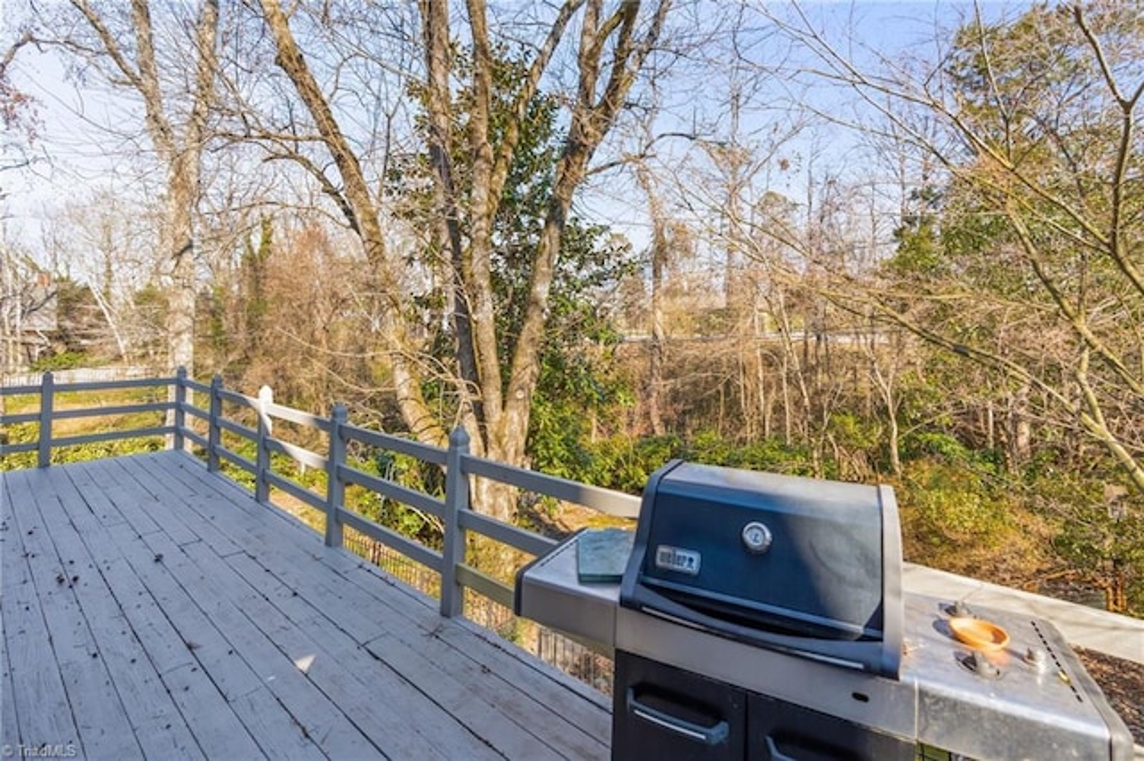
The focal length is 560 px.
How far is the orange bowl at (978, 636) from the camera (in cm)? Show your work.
Endpoints: (947, 625), (1009, 640)
Real size ≈ 12.4 cm
Size in the image = √((1009 − 947)² + (640 − 625)²) = 64 px
Depth = focal length × real size / size in the image = 560 × 12.4 / 64 = 108.5 cm
